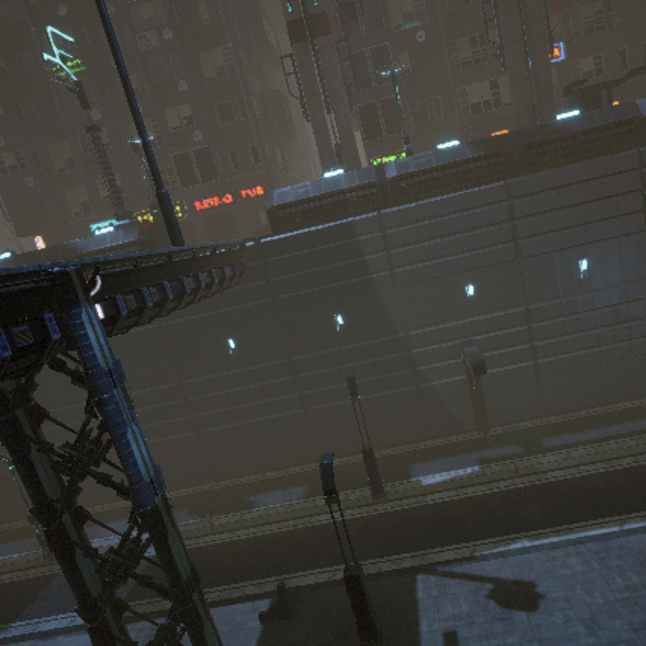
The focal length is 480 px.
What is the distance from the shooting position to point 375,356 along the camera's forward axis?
2429 centimetres

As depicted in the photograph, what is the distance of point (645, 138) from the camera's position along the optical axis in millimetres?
20806

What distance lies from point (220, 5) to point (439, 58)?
46.8 feet

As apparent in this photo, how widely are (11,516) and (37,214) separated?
64.3ft

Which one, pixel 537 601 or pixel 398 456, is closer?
pixel 537 601

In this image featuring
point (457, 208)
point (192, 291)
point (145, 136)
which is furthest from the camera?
point (457, 208)

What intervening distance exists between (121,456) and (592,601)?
517 inches

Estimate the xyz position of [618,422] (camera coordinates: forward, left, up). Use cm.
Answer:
(2112, -1390, -470)

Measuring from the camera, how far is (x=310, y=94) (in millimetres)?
26318

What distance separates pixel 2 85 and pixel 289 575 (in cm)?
3525

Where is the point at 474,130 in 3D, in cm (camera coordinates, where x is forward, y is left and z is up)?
(3140, -1007, 1258)

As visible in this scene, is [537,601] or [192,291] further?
[192,291]

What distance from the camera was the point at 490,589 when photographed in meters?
14.0

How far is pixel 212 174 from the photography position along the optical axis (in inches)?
1325

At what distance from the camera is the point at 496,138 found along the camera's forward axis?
877 inches

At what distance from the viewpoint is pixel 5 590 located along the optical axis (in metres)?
22.3

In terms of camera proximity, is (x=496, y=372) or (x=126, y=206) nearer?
(x=496, y=372)

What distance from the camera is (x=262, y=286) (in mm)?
24338

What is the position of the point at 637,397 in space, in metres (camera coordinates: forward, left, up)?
(22.93, -16.15, -3.80)

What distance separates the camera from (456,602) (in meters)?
13.9

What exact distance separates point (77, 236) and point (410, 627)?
34.4 m

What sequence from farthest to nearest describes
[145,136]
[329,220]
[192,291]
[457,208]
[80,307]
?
1. [329,220]
2. [457,208]
3. [192,291]
4. [145,136]
5. [80,307]

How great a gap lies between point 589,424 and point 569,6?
26.2 metres
